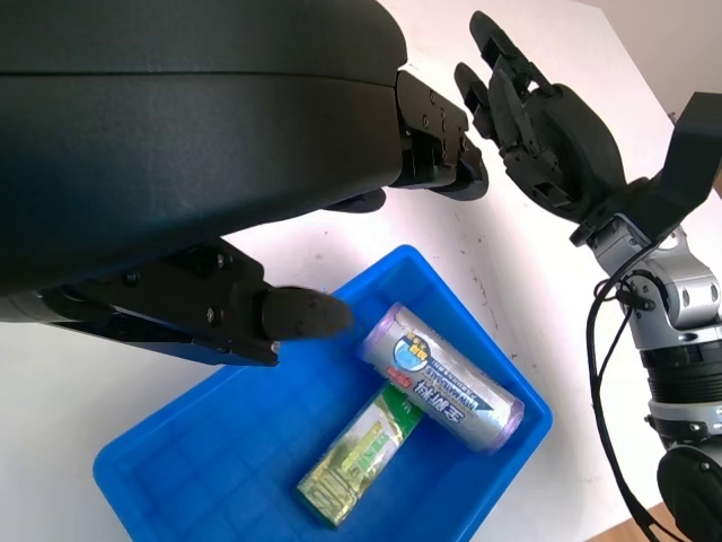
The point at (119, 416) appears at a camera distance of 28.0 cm.
